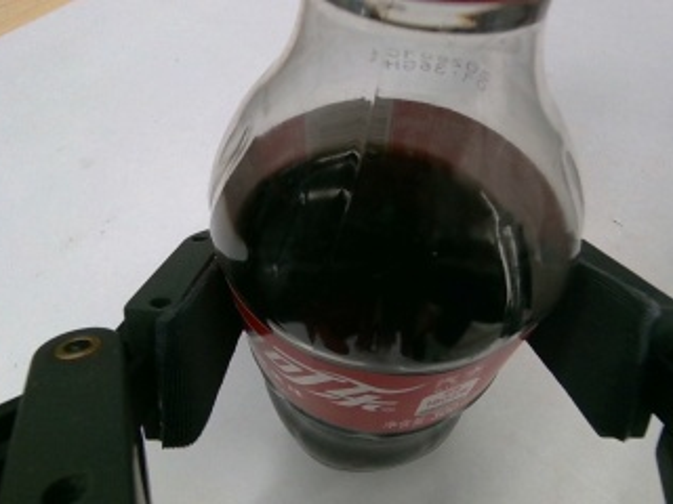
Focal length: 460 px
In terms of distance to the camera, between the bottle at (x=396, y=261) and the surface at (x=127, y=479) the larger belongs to the bottle at (x=396, y=261).
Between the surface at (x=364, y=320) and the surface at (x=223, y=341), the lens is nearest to the surface at (x=364, y=320).
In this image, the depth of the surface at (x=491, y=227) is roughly 7.2cm.
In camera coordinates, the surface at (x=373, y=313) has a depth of 7.2cm.
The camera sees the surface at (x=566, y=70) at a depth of 28.8cm.
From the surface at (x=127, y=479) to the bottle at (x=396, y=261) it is 4.5cm.
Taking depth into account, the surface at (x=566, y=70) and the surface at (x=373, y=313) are 28.8cm apart.
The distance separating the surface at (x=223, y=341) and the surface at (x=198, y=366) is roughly 1.2cm.
